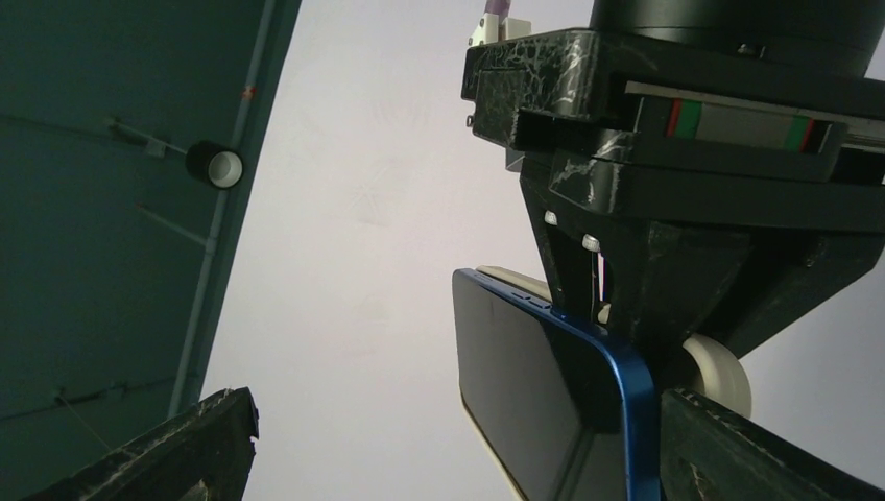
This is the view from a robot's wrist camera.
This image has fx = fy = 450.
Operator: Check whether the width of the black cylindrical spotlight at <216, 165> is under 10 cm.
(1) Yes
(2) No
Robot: 2
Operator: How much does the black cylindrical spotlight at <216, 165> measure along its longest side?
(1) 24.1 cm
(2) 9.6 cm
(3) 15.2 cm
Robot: 1
